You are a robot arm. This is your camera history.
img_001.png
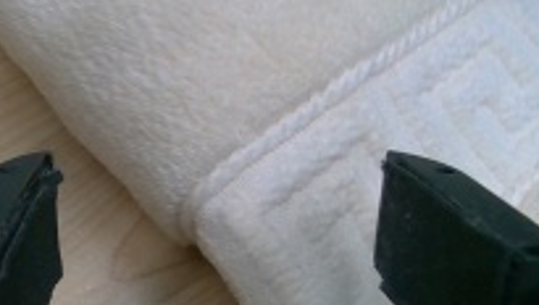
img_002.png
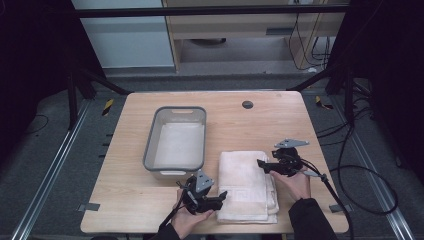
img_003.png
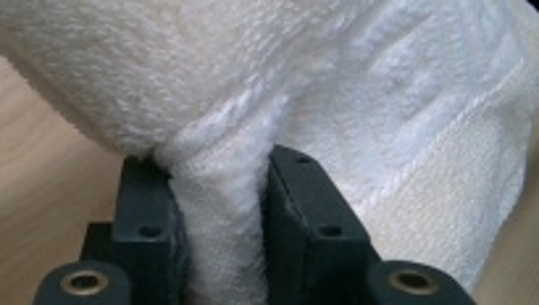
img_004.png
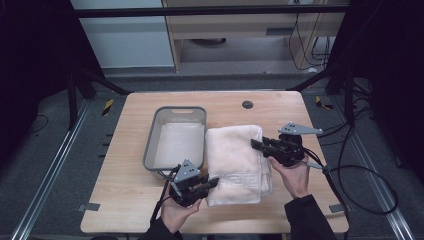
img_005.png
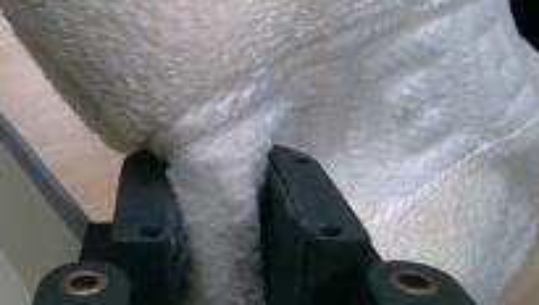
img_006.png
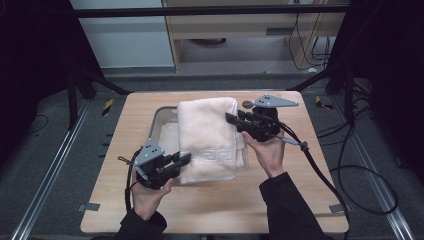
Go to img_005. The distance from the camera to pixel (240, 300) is 9.3 cm.
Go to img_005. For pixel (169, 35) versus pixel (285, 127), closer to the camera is pixel (169, 35).
